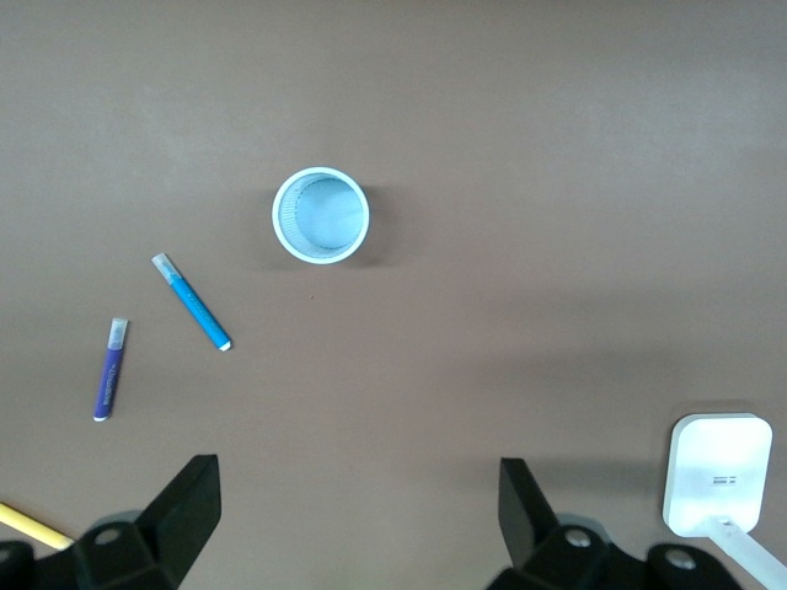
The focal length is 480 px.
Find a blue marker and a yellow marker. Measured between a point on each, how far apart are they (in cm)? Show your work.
Blue marker: pixel (181, 288), depth ≈ 54.8 cm
Yellow marker: pixel (28, 529), depth ≈ 60.2 cm
Offset across the image ≈ 37.7 cm
Depth offset = 60.2 - 54.8 = 5.4 cm
Total distance = sqrt(offset across the image^2 + depth offset^2) = sqrt(37.7^2 + 5.4^2) = 38.1 cm
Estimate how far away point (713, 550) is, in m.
0.635
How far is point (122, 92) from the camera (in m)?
0.514
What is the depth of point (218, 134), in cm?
52.3
